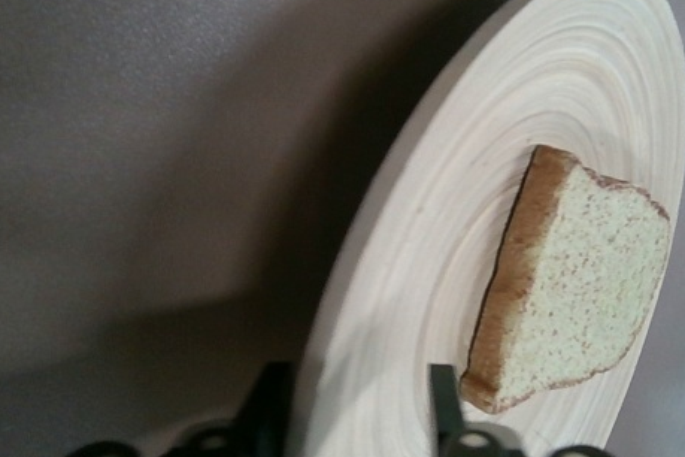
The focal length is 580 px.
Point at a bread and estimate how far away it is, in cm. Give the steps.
Pixel: (578, 283)
Edges: (537, 393), (609, 176)
Apparent size = sqrt((609 - 537)^2 + (393 - 176)^2) = 229 px
Physical size ≈ 10.9 cm
Distance from the camera = focal length * physical size / apparent size = 580 * 10.9 / 229 = 27.6 cm
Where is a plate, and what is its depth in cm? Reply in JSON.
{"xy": [570, 60], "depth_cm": 22.3}
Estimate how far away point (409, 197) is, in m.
0.149
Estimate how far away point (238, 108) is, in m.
0.155
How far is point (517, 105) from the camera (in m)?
0.211
